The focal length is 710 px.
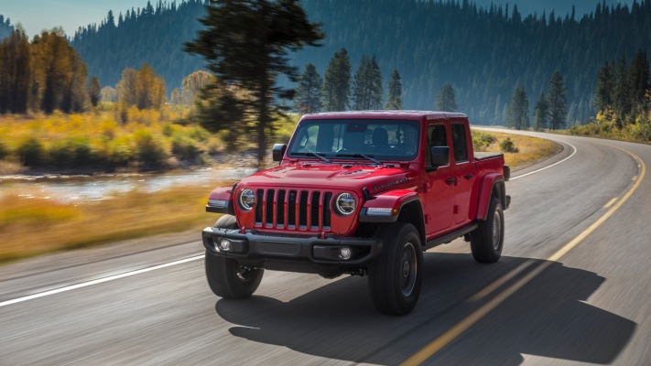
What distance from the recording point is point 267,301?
6.99m

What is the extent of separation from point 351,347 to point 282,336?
0.62 meters

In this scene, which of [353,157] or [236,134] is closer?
[353,157]

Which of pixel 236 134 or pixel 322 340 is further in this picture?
pixel 236 134

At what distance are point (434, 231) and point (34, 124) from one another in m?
43.3

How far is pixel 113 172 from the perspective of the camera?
36.0 meters

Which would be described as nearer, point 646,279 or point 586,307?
point 586,307

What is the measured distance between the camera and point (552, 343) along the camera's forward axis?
571cm

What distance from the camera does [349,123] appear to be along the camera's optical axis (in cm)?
768

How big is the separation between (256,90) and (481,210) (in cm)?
825

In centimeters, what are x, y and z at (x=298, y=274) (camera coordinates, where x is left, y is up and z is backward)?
(31, -107, -826)

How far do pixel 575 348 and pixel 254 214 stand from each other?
2907 millimetres

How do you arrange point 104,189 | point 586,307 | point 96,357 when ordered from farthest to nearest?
point 104,189 → point 586,307 → point 96,357

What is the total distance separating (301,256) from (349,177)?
90cm

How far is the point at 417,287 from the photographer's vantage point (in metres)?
6.64

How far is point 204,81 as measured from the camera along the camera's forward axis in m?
16.6

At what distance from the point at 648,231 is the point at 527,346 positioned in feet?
26.2

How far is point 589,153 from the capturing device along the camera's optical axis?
144ft

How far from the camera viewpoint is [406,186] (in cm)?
691

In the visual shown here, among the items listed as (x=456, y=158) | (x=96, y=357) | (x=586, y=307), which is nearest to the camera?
(x=96, y=357)

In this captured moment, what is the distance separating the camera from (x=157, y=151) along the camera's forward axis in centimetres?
3916

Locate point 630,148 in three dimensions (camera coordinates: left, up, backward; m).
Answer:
(-22.23, 2.50, -51.94)

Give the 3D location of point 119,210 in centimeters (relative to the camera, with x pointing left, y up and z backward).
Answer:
(427, -58, -1477)
